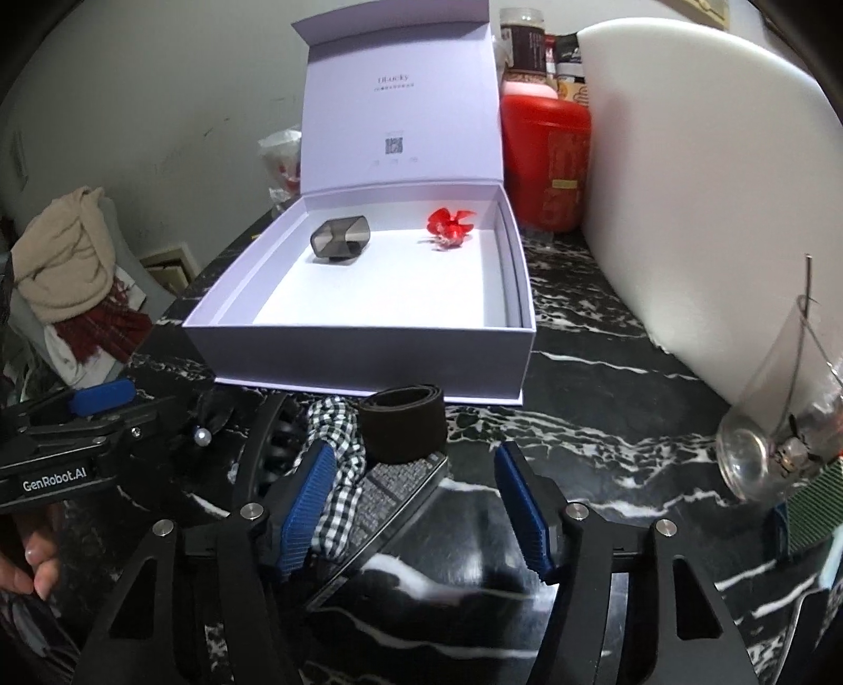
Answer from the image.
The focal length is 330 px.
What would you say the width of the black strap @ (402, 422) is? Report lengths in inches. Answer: 1.6in.
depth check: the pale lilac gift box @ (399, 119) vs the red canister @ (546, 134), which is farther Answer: The pale lilac gift box.
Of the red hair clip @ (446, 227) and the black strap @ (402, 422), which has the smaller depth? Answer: The black strap.
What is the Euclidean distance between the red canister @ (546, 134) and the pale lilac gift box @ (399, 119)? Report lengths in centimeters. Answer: 15.2cm.
